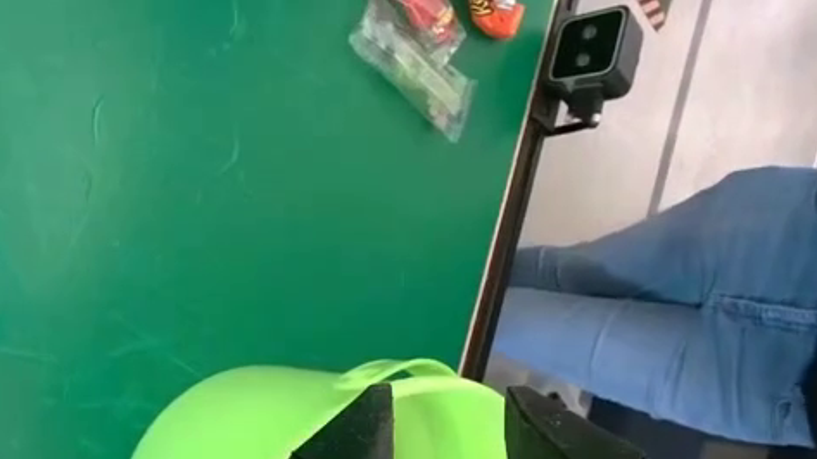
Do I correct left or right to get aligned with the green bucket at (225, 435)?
Left
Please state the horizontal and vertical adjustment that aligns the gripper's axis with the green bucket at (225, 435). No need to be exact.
Left by 0.07 metres, down by 0.04 metres
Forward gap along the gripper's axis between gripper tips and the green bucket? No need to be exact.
0.06 metres
